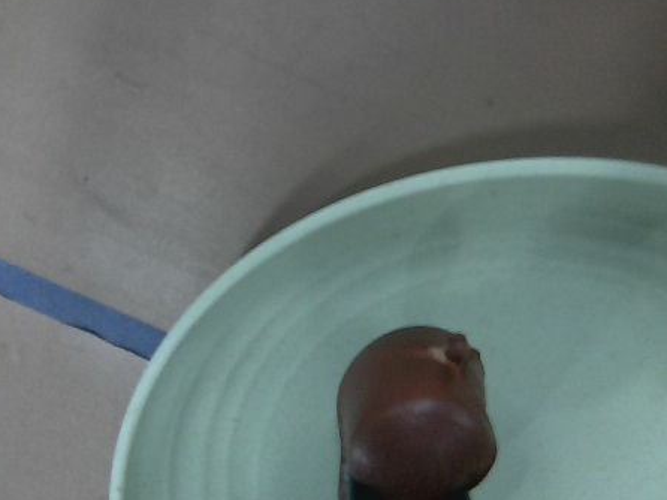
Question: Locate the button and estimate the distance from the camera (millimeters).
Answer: No button visible.

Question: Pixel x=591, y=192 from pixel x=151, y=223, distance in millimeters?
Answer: 100

